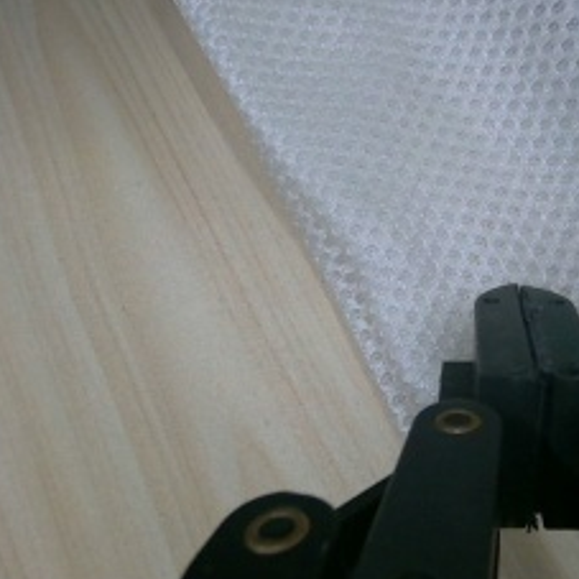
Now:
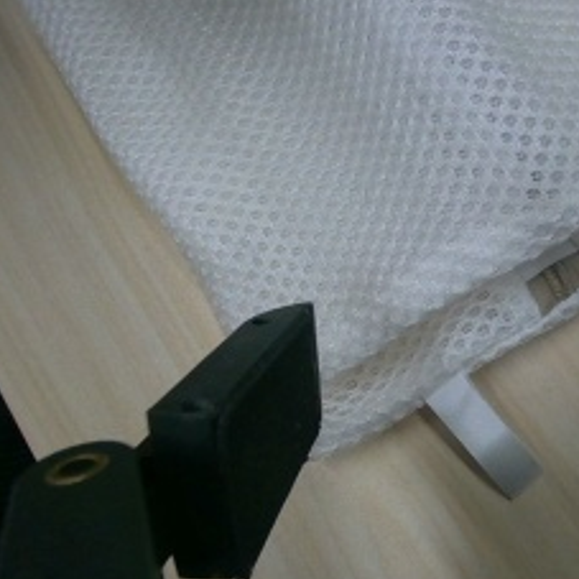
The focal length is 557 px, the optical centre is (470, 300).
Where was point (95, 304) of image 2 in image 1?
[53, 371]
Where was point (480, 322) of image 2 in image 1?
moved
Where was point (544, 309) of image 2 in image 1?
moved
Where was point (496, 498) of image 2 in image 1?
out of view
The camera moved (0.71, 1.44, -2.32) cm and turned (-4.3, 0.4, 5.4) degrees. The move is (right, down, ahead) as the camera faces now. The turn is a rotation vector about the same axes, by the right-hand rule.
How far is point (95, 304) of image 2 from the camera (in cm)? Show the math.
In image 1: (53, 371)
Lens distortion: small
Corrected for the turn = (53, 371) rotated by (4.3, -0.4, -5.4) degrees = (57, 368)
Parallax in y = 368 − 304 = 64 px
Pixels from centre = 368 − 300 = 68 px
Depth = (focal length × move down − pixels from centre × move ahead) / parallax = (557 × 1.44 − 68 × (-2.32)) / 64 = (802.08 − (-157.76)) / 64 = 959.84 / 64 = 15.0 cm
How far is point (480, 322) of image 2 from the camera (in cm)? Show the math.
In image 1: it moved, so can't triangulate
Estimated depth ≈ 12.9 cm
